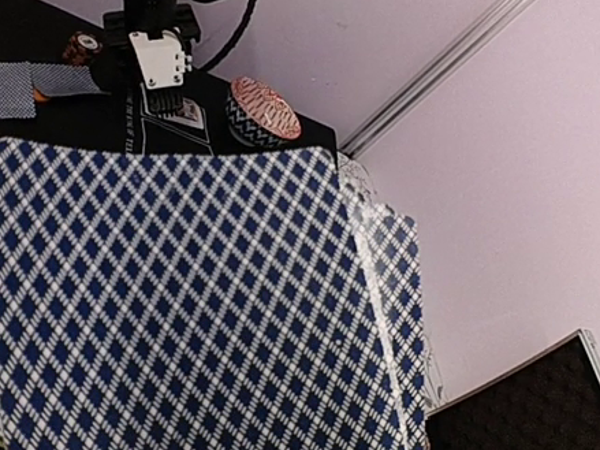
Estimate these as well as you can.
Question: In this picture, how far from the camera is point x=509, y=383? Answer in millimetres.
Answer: About 417 mm.

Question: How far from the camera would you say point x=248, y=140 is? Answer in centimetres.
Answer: Estimated at 60.6 cm.

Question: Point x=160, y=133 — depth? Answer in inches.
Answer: About 20.0 in from the camera.

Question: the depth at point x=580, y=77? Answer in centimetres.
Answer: The camera is 57.4 cm from point x=580, y=77.

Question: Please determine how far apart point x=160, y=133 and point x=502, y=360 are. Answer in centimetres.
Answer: It's about 51.4 cm.

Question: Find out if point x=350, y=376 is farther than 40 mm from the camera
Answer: yes

